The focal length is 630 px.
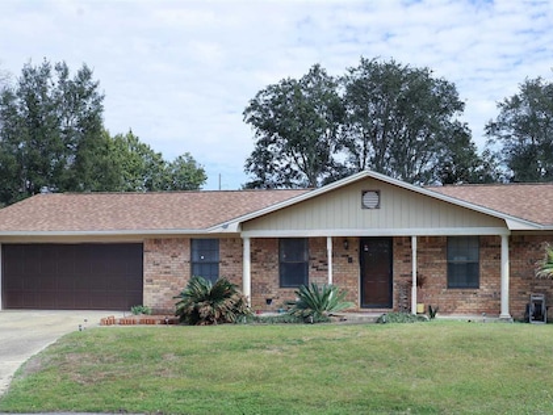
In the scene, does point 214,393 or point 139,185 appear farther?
point 139,185

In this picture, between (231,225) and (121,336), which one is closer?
(121,336)

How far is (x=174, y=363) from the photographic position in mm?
10284

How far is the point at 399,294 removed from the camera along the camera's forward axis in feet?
52.0

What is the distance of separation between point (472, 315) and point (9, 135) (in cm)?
2378

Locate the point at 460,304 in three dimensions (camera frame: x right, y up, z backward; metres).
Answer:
(4.59, -2.41, -15.49)

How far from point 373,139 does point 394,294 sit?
79.7 ft

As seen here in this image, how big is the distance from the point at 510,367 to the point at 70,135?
2729cm

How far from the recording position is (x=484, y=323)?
43.9 ft

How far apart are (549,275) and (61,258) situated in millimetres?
12953

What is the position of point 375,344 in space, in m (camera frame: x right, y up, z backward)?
(1.74, -2.42, -11.06)

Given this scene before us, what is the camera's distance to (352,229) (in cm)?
1535

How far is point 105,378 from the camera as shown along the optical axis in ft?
31.2

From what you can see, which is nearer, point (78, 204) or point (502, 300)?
point (502, 300)

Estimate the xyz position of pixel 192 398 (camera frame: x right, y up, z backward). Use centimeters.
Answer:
(-108, -248, -832)

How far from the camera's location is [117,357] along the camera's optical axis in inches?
424

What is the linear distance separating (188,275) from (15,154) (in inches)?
680

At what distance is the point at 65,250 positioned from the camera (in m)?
18.2

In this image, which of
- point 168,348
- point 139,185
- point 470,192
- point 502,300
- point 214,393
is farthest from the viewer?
point 139,185

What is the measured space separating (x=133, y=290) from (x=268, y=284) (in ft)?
12.5

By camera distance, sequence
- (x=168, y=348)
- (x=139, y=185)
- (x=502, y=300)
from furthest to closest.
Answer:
1. (x=139, y=185)
2. (x=502, y=300)
3. (x=168, y=348)

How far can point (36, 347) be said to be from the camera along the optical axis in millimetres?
12135

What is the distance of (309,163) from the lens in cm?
3868
